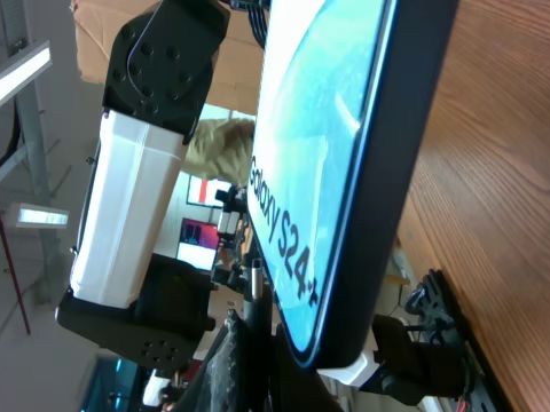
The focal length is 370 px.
Is the spot at pixel (x=261, y=153) nearer to the camera than the spot at pixel (x=512, y=292), or the other way round?
the spot at pixel (x=261, y=153)

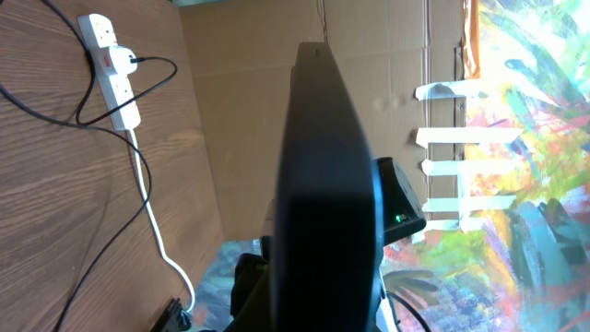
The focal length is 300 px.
Is the spot at pixel (x=463, y=93) nearer to the camera than the spot at pixel (x=401, y=254), or the other way round?
the spot at pixel (x=463, y=93)

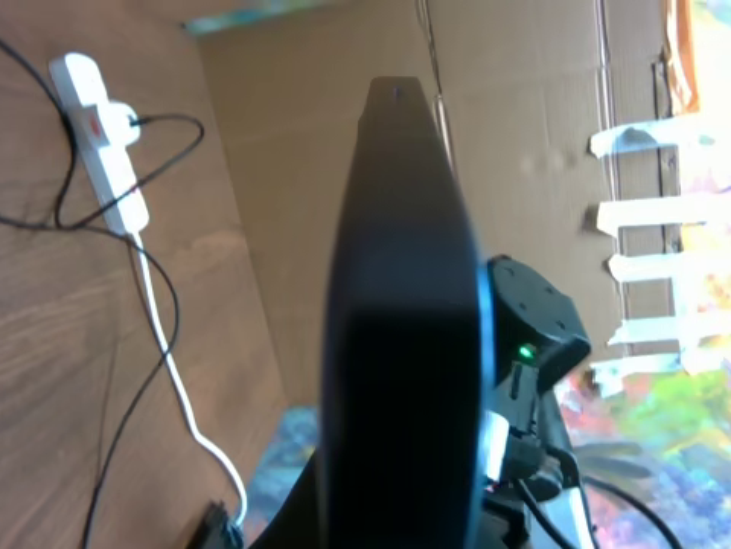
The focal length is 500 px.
Is the spot at pixel (x=545, y=415) nearer to the camera than the spot at pixel (x=221, y=44), or the other way round?
the spot at pixel (x=545, y=415)

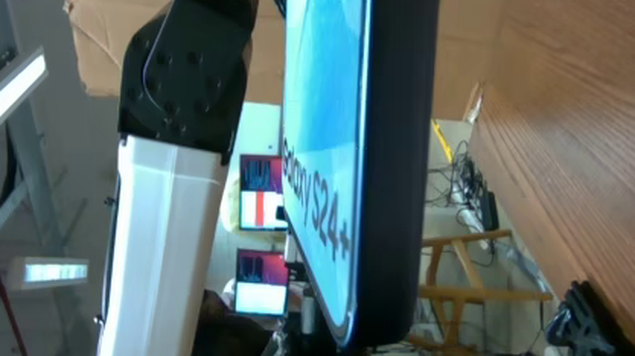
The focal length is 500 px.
Is the spot at pixel (x=485, y=189) nearer to the camera than the spot at pixel (x=67, y=222), or the other way round?
the spot at pixel (x=485, y=189)

